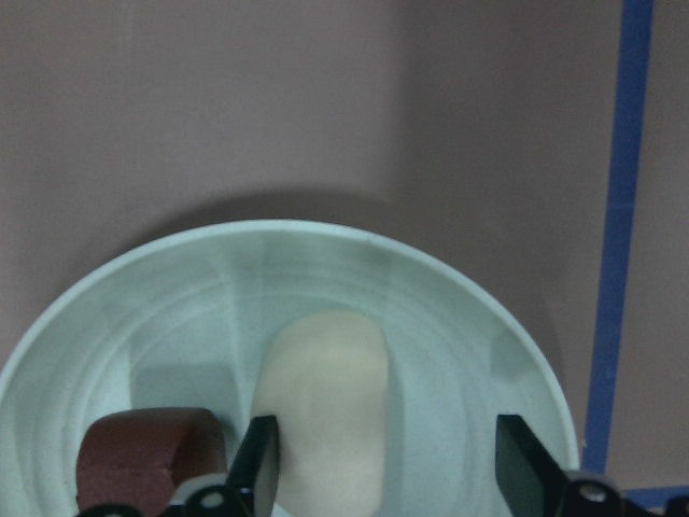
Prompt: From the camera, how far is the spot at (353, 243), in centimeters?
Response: 14.8 centimeters

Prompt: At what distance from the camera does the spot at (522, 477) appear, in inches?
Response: 5.1 inches

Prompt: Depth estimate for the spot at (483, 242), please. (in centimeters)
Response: 17.4 centimeters

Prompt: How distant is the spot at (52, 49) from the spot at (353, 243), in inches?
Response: 4.4 inches

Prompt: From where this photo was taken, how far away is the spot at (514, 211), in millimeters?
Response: 172 millimeters

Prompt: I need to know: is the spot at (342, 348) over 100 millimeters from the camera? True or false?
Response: True

